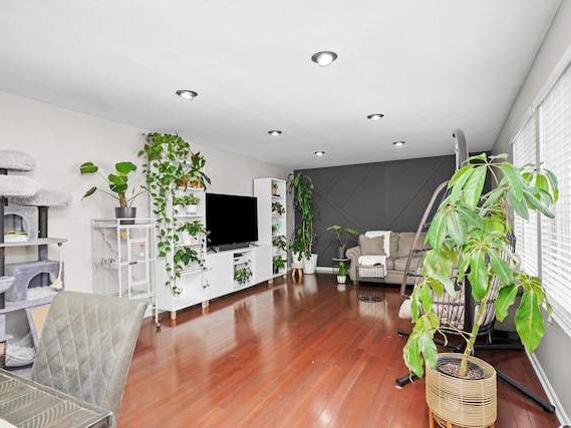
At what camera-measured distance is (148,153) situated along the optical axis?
154 inches

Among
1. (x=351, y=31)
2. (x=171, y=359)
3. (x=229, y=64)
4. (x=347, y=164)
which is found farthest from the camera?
(x=347, y=164)

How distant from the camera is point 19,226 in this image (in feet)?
9.14

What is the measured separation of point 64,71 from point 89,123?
42.8 inches

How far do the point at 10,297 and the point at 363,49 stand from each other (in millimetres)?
3131

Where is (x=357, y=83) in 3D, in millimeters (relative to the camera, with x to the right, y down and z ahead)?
(602, -1084, 2734)

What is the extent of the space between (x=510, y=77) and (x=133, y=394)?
3.70m

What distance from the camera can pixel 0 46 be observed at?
209 centimetres

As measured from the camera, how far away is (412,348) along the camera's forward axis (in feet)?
5.09

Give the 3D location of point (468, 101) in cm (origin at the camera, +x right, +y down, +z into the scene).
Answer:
(178, -109, 319)

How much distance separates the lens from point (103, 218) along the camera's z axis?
3605 millimetres

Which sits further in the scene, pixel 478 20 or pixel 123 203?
pixel 123 203

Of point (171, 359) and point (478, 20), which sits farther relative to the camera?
point (171, 359)

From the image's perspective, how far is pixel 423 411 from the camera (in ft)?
6.60

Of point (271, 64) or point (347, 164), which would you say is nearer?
point (271, 64)

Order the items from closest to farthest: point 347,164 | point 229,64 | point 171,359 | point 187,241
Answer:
1. point 229,64
2. point 171,359
3. point 187,241
4. point 347,164

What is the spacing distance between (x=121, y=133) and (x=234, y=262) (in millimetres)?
2433

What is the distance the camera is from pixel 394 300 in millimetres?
4708

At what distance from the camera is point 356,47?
215 cm

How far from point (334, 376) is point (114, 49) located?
2.73 meters

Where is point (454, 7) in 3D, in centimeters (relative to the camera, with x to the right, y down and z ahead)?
(89, -110, 174)

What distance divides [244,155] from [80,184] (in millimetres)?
2881

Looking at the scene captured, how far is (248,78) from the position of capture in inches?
102
